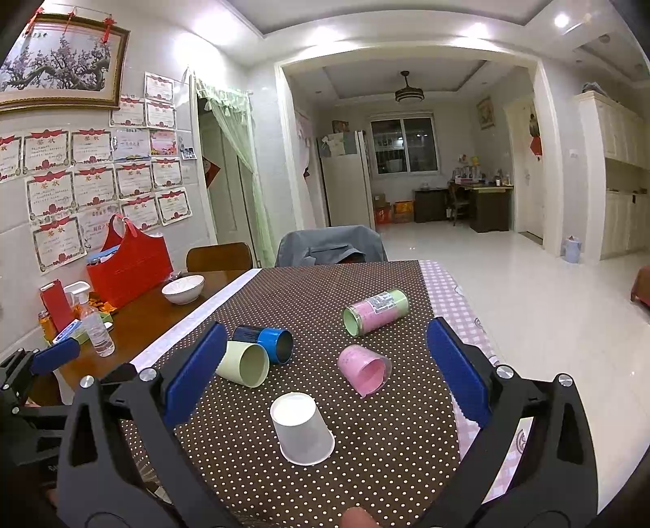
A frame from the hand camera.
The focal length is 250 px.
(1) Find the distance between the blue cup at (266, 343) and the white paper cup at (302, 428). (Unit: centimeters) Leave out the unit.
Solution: 22
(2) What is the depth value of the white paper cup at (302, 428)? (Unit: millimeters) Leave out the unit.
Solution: 217
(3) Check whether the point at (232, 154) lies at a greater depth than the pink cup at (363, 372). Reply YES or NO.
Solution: YES
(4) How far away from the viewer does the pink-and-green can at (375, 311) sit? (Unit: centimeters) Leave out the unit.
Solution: 48
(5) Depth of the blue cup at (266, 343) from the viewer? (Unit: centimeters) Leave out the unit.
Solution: 42
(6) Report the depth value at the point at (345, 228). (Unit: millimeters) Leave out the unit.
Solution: 1170
